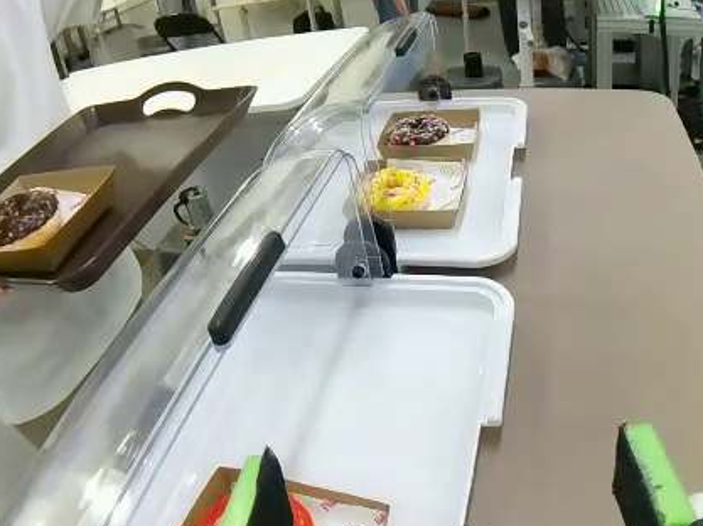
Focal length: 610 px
So how far away from us is the spot at column 501, row 162 in this picture? Measure in centimetres. Return JSON. -> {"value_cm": 81.8}
What is the distance between the camera and the spot at column 314, row 63? Measure in centimetres. Return JSON. -> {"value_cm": 141.6}
Which is the more distant of the spot at column 499, row 230 and the spot at column 528, row 307? Return JSON. -> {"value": "spot at column 499, row 230"}
Is it the case that the spot at column 258, row 16 is closer to the camera than the spot at column 26, row 206? Return JSON. -> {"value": false}
distance camera the spot at column 103, row 385
Measure in centimetres. Return JSON. -> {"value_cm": 35.8}
What's the 3D distance the spot at column 314, row 63 to the spot at column 499, row 230? Measure in centimetres. Return JSON. -> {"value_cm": 89.6}
What's the spatial distance between the spot at column 528, row 307 and the spot at column 501, row 162? Measure in centimetres. Return JSON. -> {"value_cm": 29.5}
